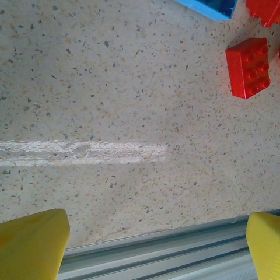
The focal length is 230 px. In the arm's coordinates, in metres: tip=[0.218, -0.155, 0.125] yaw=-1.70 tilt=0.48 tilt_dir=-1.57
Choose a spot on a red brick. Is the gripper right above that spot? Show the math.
Red brick: at (248, 67)
Spot straight below the gripper: (94, 131)
Offset right in the picture ≈ 0.139 m
Offset up in the picture ≈ 0.045 m
Picture right, in the arm's axes = (cos(yaw), sin(yaw)) = (cos(-1.70), sin(-1.70)) = (-0.129, -0.992)
Picture up, in the arm's axes = (-sin(yaw), cos(yaw)) = (0.992, -0.129)
Move = offset right · picture right + offset up · picture up = 0.139 · (-0.129, -0.992) + 0.045 · (0.992, -0.129) = (0.027, -0.144) m
Goal = tip + move = (0.218, -0.155) + (0.027, -0.144) = (0.245, -0.299) m
Length of the move = √(0.027² + (-0.144)²) = 0.147 m
Lined up (within 0.02 m)? 0.147 ≥ 0.02, so no
